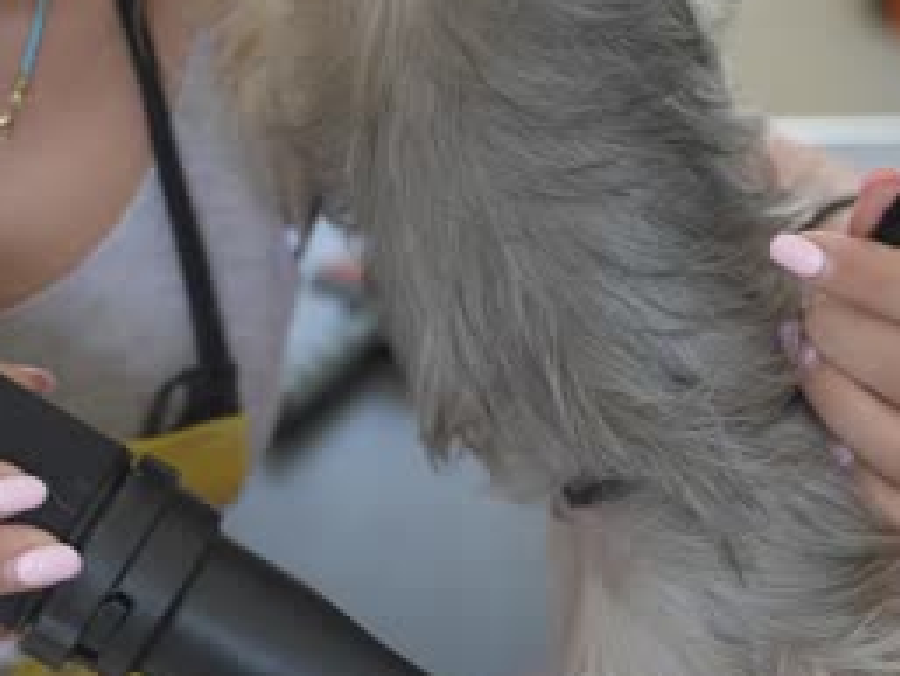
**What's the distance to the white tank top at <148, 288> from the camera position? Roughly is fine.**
The depth is 83 cm.

